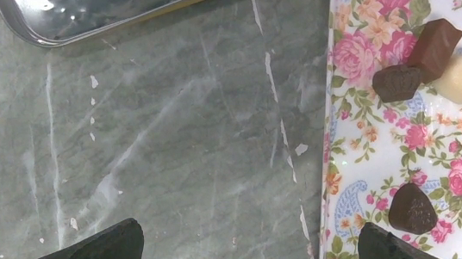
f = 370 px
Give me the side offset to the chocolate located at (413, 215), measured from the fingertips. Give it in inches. 4.2 in to the right.
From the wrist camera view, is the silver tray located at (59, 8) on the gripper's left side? Yes.
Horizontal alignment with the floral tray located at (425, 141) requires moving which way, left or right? Right.
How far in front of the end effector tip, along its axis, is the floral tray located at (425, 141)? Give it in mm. 105 mm.
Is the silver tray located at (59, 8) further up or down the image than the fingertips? Up.
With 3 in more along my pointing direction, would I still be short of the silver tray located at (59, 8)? Yes.
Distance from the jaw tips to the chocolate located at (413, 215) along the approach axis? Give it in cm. 6.1 cm.
